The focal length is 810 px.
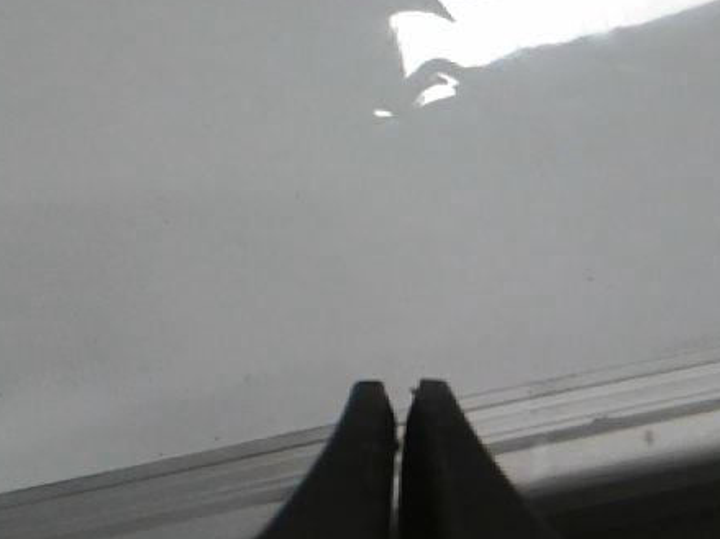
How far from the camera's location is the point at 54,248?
0.18 m

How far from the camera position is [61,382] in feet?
0.59

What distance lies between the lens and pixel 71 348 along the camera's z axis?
0.18 metres

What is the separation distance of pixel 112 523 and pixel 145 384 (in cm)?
3.6

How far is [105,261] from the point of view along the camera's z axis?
0.18m

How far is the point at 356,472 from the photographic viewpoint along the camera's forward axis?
0.09 m

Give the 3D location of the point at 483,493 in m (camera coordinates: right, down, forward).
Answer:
(0.013, 0.023, 0.085)

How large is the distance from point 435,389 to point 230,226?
88mm

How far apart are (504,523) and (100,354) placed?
124 millimetres

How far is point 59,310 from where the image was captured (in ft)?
0.60

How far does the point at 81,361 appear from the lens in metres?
0.18

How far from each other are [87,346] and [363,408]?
0.10 metres

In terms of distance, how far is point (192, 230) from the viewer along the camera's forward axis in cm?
18.3

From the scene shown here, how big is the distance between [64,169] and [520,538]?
14.2cm

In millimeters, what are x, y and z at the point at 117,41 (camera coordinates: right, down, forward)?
(-55, -52, 185)

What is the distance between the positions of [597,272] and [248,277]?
3.12 inches

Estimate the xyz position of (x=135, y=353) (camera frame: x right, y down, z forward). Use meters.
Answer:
(-0.049, 0.018, 0.182)

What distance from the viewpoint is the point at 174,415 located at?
6.96 inches

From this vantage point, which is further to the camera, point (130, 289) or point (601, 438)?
point (130, 289)
